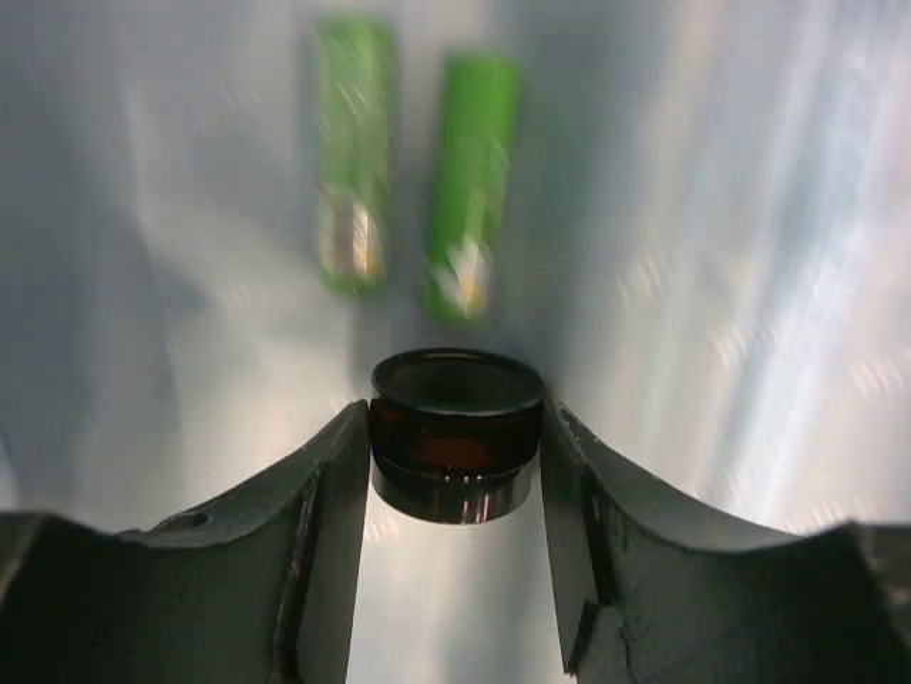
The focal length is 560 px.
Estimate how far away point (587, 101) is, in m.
0.138
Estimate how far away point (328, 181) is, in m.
0.143
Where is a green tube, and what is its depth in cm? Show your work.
Location: (481, 79)
Edge pixels: (454, 320), (486, 53)
Span in pixels = √((486 - 454)² + (320 - 53)²) = 269 px
True span ≈ 6.6 cm
Distance from the camera = focal length · true span / span in pixels = 560 · 6.6 / 269 = 13.7 cm
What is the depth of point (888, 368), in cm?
16.4
